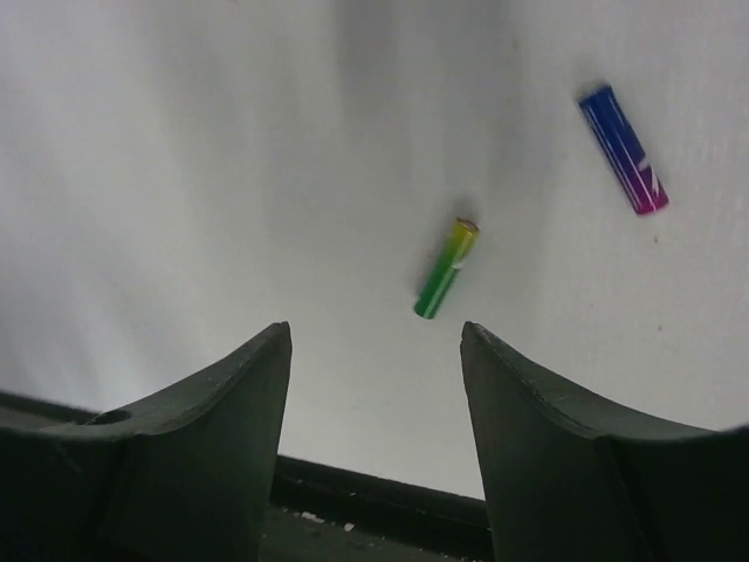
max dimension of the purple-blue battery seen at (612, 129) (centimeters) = 4.3
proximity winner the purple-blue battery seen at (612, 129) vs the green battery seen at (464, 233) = purple-blue battery
